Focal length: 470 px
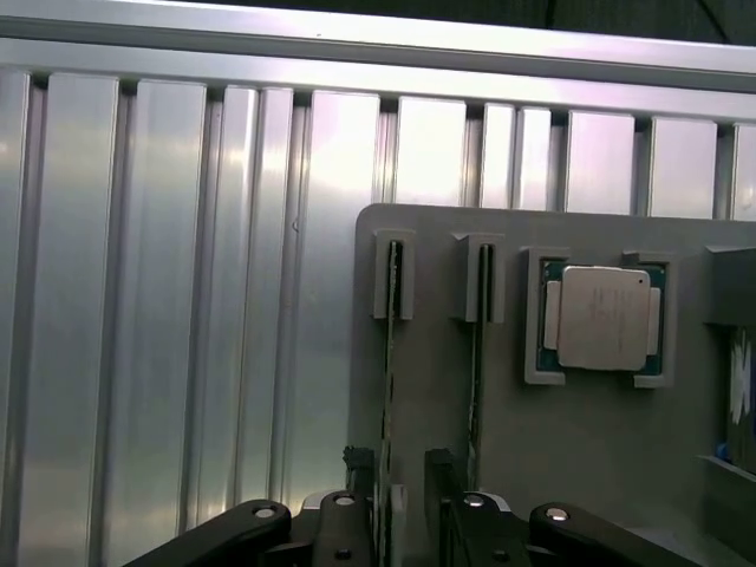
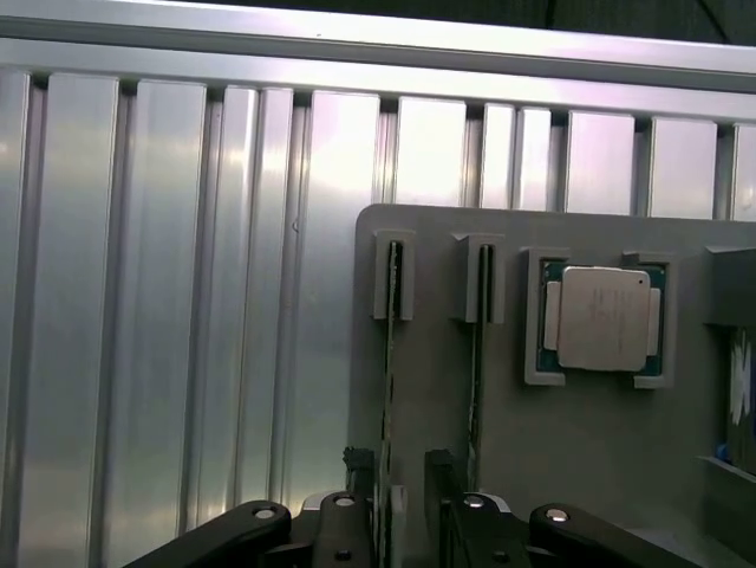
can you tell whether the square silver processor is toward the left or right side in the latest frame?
Right
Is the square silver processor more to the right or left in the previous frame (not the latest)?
Right
